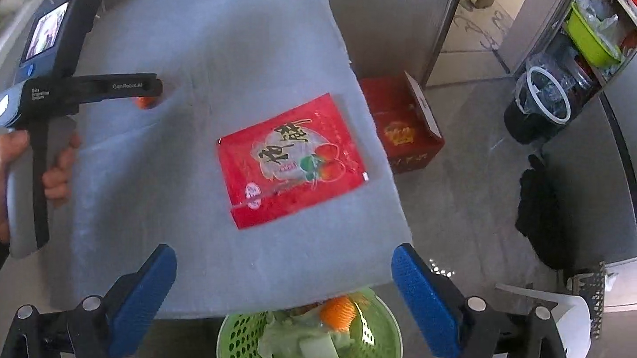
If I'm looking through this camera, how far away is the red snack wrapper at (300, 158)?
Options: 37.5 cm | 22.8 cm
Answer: 22.8 cm
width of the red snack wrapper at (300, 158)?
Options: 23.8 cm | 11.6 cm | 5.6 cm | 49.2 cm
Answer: 11.6 cm
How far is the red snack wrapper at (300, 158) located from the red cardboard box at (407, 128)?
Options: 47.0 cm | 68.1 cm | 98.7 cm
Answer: 68.1 cm
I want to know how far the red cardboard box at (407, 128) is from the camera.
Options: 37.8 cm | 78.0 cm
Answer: 78.0 cm
